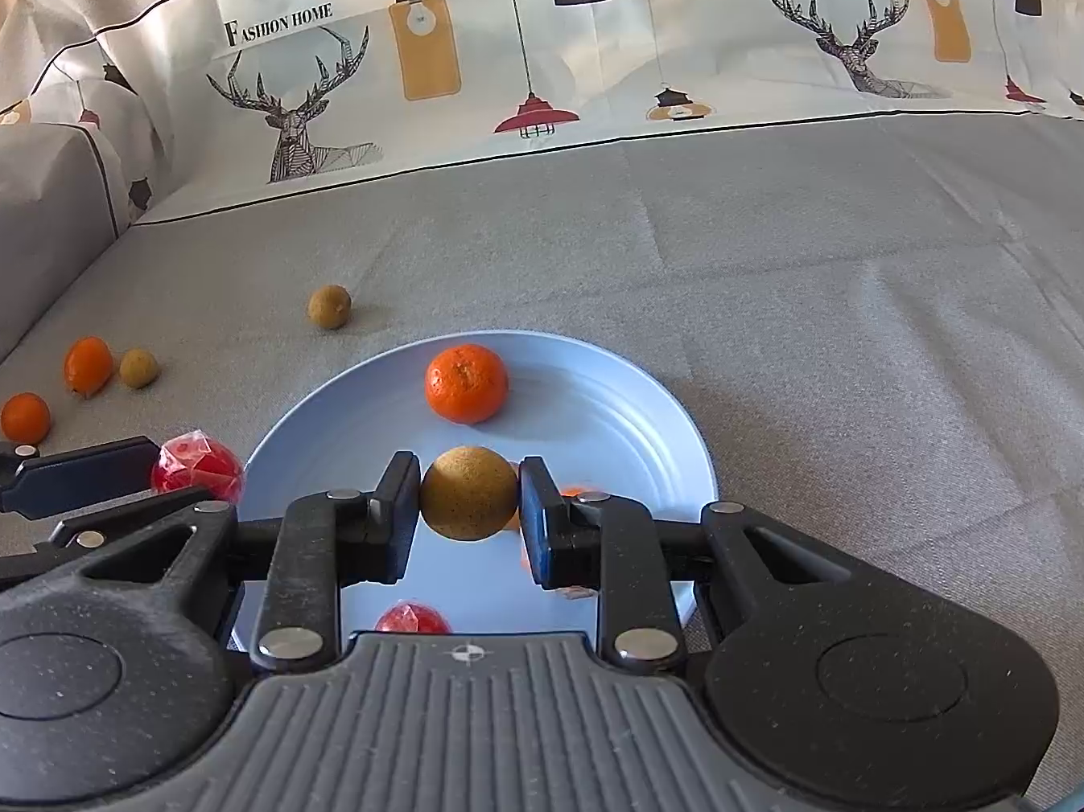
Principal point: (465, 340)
What translation vector, in inches, points from the camera to the tangerine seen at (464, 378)? Axes: x right, y down, z forward.

(-0.1, 0.9, 10.8)

